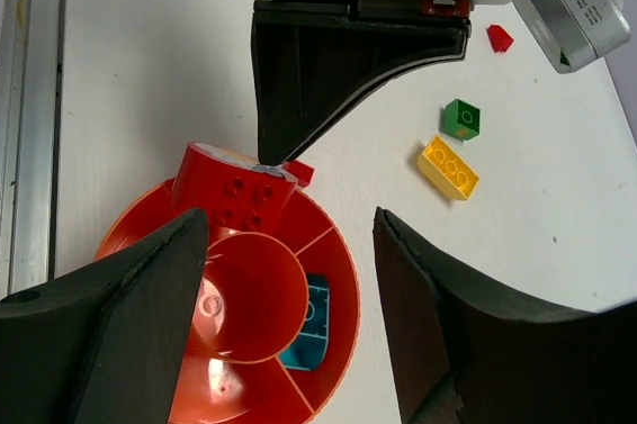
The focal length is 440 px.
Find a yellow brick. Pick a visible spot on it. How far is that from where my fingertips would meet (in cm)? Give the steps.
Where the fingertips would meet: at (290, 220), depth ≈ 14.9 cm
Yellow brick: at (451, 176), depth ≈ 42.7 cm
Ahead = object depth - fingertip depth = 42.7 - 14.9 = 27.8 cm
Right of the fingertips ≈ 14.5 cm
Down from the fingertips ≈ -1.2 cm
Straight-line distance = sqrt(ahead^2 + right^2 + down^2) = sqrt(27.8^2 + 14.5^2 + (-1.2)^2) = 31.4 cm
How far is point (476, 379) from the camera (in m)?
0.062
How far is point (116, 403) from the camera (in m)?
0.081
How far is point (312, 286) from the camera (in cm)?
27.9
